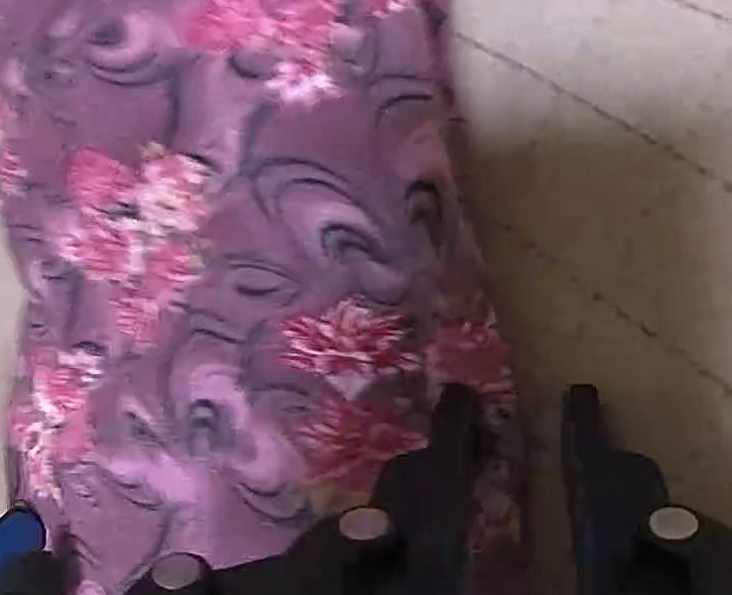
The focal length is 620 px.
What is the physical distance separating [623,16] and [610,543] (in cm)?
12.5

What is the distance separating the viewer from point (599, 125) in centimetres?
13.6

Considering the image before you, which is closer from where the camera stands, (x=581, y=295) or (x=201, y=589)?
(x=201, y=589)

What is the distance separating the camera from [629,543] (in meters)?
0.074

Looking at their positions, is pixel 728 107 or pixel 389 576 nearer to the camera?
pixel 389 576

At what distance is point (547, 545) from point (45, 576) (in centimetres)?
17.8

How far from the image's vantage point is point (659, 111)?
12.7cm

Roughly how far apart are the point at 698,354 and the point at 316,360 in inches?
3.18

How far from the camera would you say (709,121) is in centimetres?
11.9

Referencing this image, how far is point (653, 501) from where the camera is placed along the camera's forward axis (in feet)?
0.271

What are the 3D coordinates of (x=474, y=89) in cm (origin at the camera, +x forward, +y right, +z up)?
(16.0, 2.8, 5.6)

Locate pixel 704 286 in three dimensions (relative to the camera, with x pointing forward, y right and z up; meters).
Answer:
(0.117, 0.071, 0.001)

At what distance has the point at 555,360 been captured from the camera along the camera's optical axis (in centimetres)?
13.6

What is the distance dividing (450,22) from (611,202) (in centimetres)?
7.5

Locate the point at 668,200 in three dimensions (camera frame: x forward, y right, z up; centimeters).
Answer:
(12.4, 6.6, 2.1)

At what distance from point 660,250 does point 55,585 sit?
0.746 ft

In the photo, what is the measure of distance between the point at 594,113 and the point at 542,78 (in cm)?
1.9

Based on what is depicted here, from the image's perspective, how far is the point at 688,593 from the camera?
64 mm

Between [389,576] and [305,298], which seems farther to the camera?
[305,298]

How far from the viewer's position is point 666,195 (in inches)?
4.89

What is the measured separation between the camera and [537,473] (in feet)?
0.440
